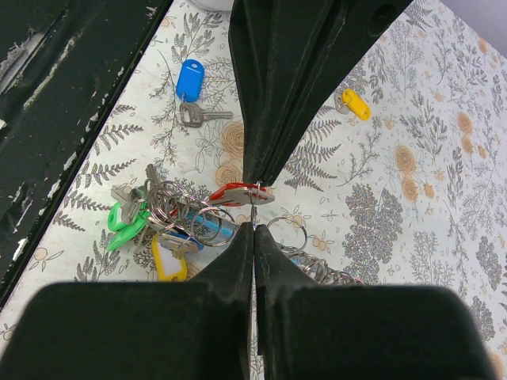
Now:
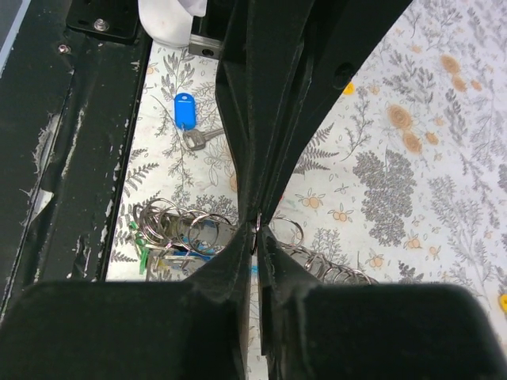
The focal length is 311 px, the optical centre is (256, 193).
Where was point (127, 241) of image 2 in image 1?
[79, 204]
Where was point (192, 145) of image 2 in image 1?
[187, 120]
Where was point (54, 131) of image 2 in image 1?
[30, 51]
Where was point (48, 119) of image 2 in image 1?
[28, 35]
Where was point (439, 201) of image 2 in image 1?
[418, 256]
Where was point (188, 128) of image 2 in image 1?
[189, 100]
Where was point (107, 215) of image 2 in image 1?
[65, 168]
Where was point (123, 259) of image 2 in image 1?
[69, 224]
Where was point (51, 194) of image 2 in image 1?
[4, 123]
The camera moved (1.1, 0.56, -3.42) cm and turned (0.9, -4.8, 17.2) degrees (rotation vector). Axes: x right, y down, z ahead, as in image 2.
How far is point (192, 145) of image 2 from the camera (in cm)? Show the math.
Same point in image 1: (187, 120)
Lens distortion: small
Without the rotation = (187, 120) rotated by (-0.9, 4.8, -17.2) degrees = (196, 146)
Shift in x = 196 − 192 = 4 px, too small to triangulate
Depth by eye ≈ 32.5 cm
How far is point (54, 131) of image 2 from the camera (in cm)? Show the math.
Same point in image 1: (30, 51)
Lens distortion: small
Without the rotation = (30, 51) rotated by (-0.9, 4.8, -17.2) degrees = (40, 129)
Shift in x = 40 − 54 = -14 px
Pixels from centre = 40 − 256 = -216 px
Depth = (focal length × move right − pixels from centre × move ahead) / shift = (311 × 1.1 − (-216) × (-3.42)) / (-14) = (342.1 − 738.72) / (-14) = -396.62 / (-14) = 28.3 cm
